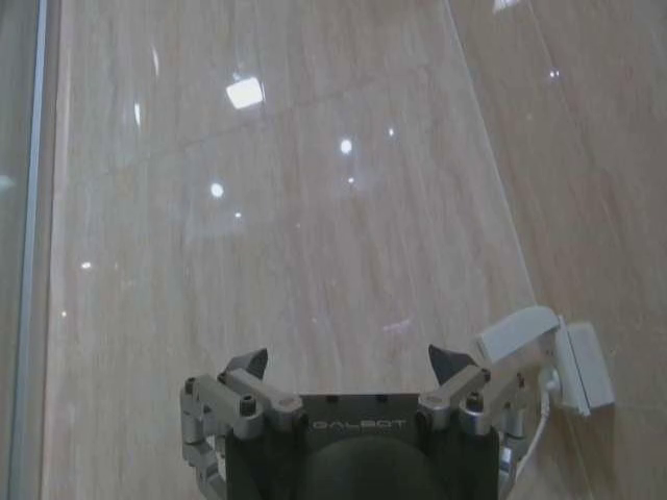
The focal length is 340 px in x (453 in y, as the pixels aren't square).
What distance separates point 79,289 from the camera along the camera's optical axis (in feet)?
2.55

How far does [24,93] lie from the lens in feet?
2.80

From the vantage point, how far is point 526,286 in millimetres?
643

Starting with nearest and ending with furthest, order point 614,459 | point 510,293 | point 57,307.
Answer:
1. point 614,459
2. point 510,293
3. point 57,307

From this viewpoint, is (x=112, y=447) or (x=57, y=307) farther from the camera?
(x=57, y=307)

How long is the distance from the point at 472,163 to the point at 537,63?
0.22 metres

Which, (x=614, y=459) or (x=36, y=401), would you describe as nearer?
(x=614, y=459)

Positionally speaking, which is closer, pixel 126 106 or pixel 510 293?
pixel 510 293

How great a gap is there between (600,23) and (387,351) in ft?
1.56

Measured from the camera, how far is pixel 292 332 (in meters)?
0.68

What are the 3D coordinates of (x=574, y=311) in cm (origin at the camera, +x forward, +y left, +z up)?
(52.3, -36.6, -6.2)

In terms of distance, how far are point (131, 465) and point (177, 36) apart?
2.559ft

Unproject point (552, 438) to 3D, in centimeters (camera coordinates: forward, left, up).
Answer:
(57.0, -36.1, -22.8)

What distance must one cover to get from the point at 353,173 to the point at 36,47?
876 millimetres

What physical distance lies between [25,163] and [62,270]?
0.22 m

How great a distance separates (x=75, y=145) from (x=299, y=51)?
603 millimetres

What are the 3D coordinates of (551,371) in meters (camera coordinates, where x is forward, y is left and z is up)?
(0.485, -0.305, -0.122)

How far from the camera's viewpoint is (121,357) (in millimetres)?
723

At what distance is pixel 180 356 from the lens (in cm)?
70.5

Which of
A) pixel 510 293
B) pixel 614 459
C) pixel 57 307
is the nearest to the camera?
pixel 614 459

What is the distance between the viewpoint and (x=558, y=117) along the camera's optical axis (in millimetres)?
486

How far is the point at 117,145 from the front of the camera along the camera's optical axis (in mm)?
840

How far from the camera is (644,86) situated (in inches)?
13.56
